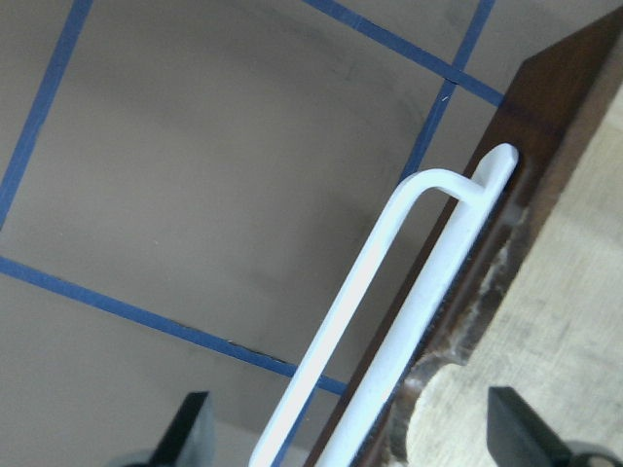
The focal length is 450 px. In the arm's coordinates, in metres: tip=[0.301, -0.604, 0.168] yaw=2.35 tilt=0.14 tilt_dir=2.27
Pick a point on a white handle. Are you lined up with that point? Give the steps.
White handle: pixel (477, 194)
Where the gripper would land: (299, 291)
Offset right in the picture ≈ 0.056 m
Offset up in the picture ≈ 0.071 m
Picture right, in the arm's axes = (cos(yaw), sin(yaw)) = (cos(2.35), sin(2.35)) = (-0.703, 0.711)
Picture up, in the arm's axes = (-sin(yaw), cos(yaw)) = (-0.711, -0.703)
Move = offset right × picture right + offset up × picture up = 0.056 × (-0.703, 0.711) + 0.071 × (-0.711, -0.703) = (-0.090, -0.010) m
Goal = tip + move = (0.301, -0.604) + (-0.090, -0.010) = (0.211, -0.614) m
Length of the move = √((-0.090)² + (-0.010)²) = 0.091 m
Lined up (within 0.02 m)? 0.091 ≥ 0.02, so no
